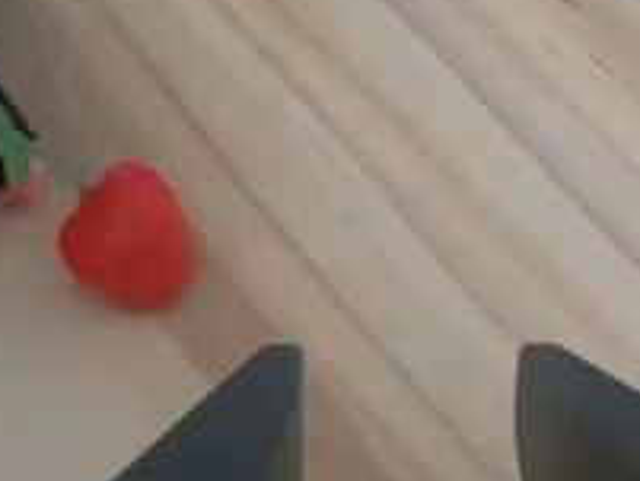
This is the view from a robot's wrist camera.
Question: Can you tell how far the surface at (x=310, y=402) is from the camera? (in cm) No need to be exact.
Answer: That's 31 centimetres.

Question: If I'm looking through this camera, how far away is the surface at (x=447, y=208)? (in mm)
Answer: Looks like 353 millimetres.

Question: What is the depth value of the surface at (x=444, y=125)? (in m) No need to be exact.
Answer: That's 0.37 metres.

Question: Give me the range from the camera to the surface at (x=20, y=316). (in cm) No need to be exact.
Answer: Its depth is about 31 centimetres.

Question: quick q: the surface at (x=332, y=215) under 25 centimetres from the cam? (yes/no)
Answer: No

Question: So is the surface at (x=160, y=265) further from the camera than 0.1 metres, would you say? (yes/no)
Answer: Yes

